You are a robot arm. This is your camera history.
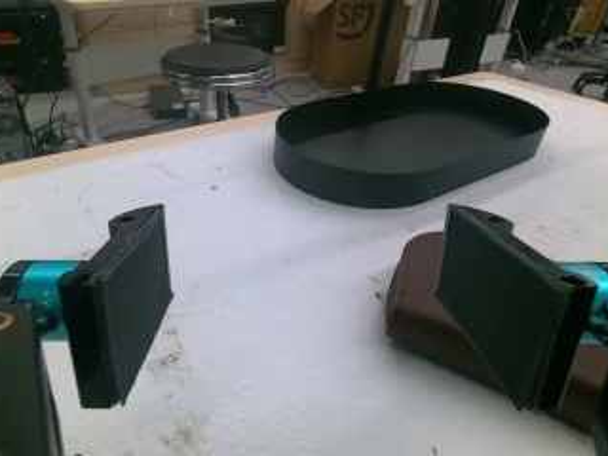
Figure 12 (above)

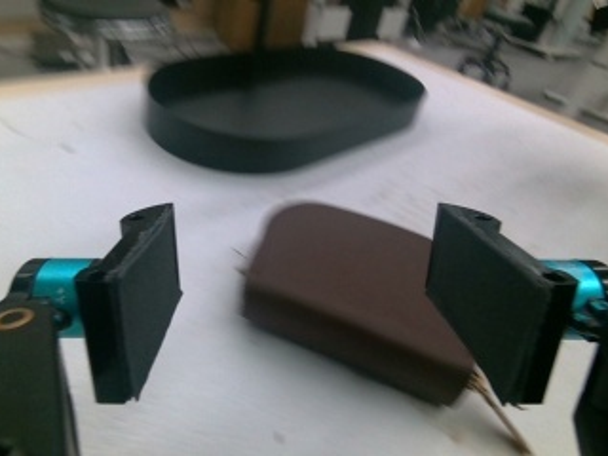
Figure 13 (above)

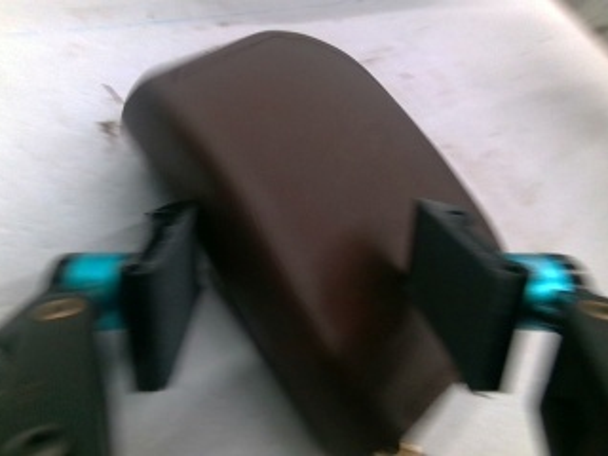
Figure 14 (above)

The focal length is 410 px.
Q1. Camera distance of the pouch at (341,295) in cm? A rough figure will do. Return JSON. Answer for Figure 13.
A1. {"result_cm": 18}

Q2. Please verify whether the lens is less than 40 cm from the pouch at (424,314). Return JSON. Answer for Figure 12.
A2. {"result": true}

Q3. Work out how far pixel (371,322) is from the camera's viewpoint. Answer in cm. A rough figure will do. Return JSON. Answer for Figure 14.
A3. {"result_cm": 9}

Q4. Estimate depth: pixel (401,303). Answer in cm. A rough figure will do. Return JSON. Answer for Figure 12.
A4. {"result_cm": 20}

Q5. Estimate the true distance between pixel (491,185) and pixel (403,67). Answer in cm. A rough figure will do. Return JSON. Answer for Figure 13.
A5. {"result_cm": 30}

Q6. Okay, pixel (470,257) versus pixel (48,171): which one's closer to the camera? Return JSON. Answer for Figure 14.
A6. {"result": "pixel (470,257)"}

